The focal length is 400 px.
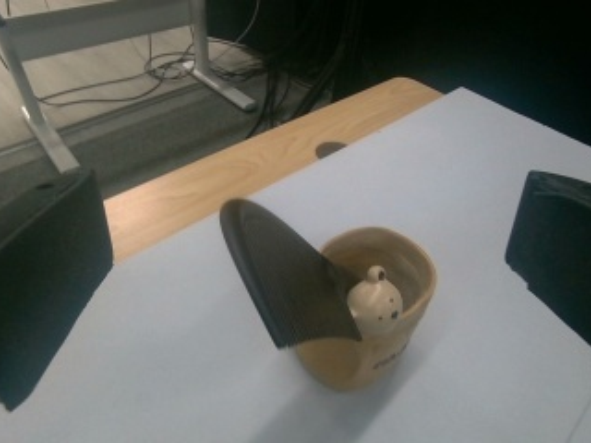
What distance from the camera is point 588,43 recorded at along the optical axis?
876 millimetres

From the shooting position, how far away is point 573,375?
28.8 centimetres

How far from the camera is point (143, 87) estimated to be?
68.24 inches

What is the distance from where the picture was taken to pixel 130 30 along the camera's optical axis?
4.490ft

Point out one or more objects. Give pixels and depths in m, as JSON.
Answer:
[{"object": "small pale figurine", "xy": [373, 299], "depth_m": 0.196}]

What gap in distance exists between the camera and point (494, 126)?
1.712 ft

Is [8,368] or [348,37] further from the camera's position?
[348,37]

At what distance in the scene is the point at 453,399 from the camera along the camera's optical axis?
0.27 meters

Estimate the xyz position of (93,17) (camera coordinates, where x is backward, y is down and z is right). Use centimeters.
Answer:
(-126.3, -65.8, -65.3)

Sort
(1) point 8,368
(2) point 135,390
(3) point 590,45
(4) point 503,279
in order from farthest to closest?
1. (3) point 590,45
2. (4) point 503,279
3. (2) point 135,390
4. (1) point 8,368

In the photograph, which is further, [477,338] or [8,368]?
[477,338]

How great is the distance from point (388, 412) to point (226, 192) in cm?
25.8

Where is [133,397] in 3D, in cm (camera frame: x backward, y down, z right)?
(-24.7, 11.1, -10.2)

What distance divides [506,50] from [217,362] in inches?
43.31

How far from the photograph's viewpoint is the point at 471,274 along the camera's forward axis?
345mm

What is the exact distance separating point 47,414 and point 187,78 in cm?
181.0

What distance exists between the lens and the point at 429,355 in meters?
0.29

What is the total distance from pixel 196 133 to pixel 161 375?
4.502 ft
